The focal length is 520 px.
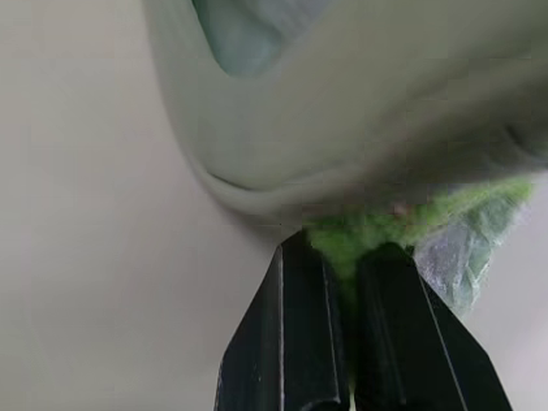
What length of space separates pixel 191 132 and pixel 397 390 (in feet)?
0.204

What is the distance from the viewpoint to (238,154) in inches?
3.64

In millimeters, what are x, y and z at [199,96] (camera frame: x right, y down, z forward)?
(-14, -21, 99)

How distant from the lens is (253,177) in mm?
90

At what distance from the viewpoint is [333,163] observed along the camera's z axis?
0.247 ft

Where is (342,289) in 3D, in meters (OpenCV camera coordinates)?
(0.010, 0.012, 0.075)

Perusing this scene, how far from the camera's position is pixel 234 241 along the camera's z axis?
10.8cm

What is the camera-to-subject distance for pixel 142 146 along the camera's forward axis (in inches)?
4.11

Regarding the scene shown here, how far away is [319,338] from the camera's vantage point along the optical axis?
0.214ft

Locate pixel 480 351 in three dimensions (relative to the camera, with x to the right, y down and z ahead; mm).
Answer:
(26, 19, 65)

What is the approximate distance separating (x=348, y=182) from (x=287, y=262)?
15mm

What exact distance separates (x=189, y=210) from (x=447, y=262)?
53mm

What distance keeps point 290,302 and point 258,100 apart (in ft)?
0.121

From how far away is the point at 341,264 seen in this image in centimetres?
7.5

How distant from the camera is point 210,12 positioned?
0.104m

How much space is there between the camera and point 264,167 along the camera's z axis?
0.086 metres

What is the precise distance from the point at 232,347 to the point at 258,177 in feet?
0.105
